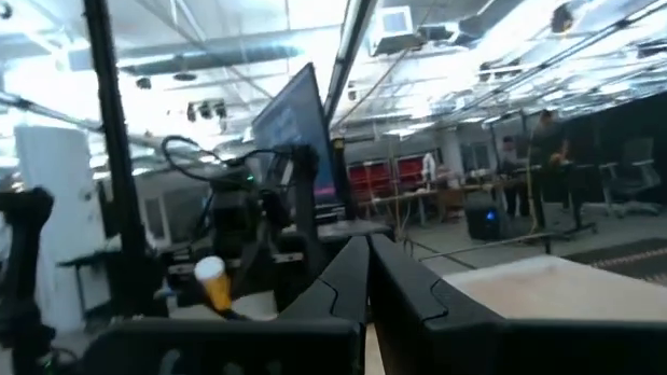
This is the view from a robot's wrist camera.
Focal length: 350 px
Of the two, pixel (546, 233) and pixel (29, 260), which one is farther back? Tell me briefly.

Between pixel (546, 233) and pixel (29, 260), the more distant from the lens is pixel (546, 233).

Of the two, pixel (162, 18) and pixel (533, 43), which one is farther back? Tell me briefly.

Between pixel (162, 18) and pixel (533, 43), the more distant from the lens is pixel (533, 43).

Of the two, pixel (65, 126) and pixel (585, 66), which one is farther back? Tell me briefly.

Between pixel (65, 126) and pixel (585, 66), the more distant from the lens is pixel (585, 66).

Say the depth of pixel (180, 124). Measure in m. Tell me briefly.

The camera sees pixel (180, 124) at a depth of 4.70 meters.

